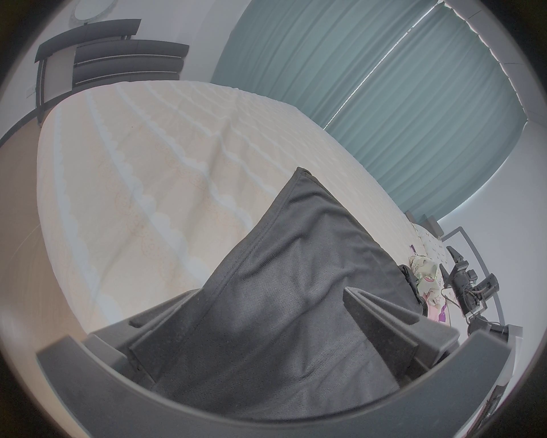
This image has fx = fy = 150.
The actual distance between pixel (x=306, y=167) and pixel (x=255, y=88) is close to 1.762 m.
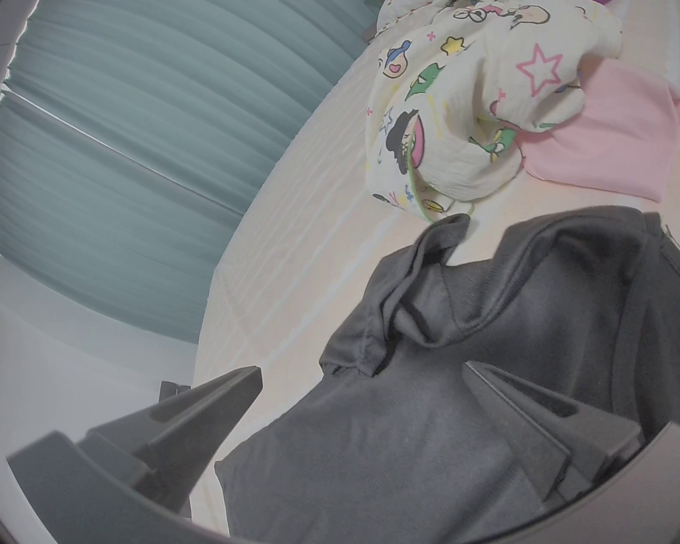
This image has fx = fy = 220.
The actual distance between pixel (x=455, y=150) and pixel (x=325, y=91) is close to 1.380 m.
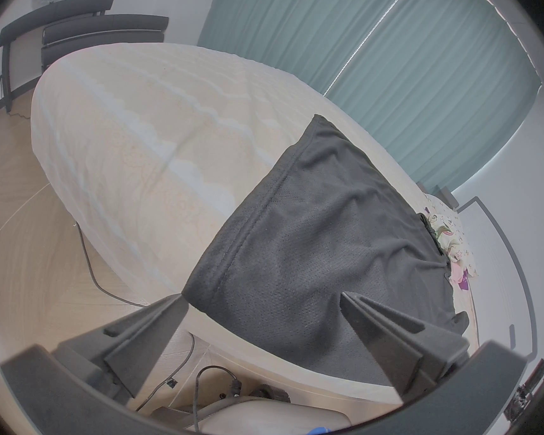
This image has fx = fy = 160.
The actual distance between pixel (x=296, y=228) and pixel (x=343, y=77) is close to 1.747 m.
